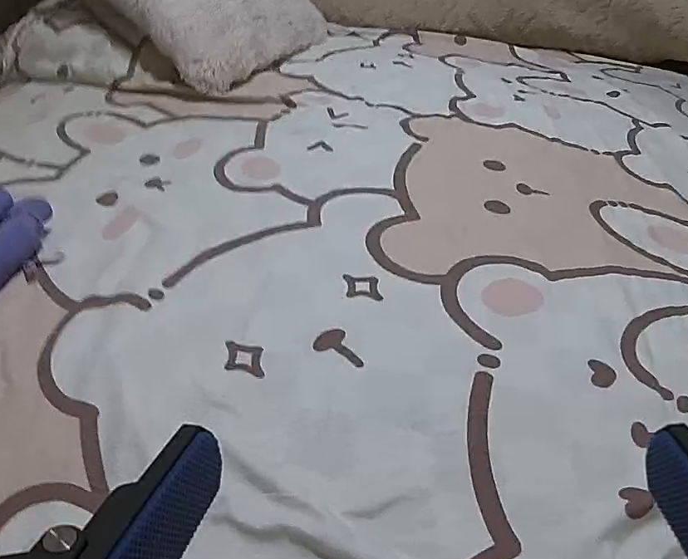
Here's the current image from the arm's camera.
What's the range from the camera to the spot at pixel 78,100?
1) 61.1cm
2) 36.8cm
1) 61.1cm

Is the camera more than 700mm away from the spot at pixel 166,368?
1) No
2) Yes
1) No

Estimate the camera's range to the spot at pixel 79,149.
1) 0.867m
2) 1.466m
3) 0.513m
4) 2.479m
3) 0.513m

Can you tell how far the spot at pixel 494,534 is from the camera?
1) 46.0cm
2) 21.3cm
2) 21.3cm

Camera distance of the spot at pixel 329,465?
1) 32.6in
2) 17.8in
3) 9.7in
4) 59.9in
3) 9.7in

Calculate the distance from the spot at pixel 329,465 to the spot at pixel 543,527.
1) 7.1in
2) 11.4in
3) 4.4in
3) 4.4in

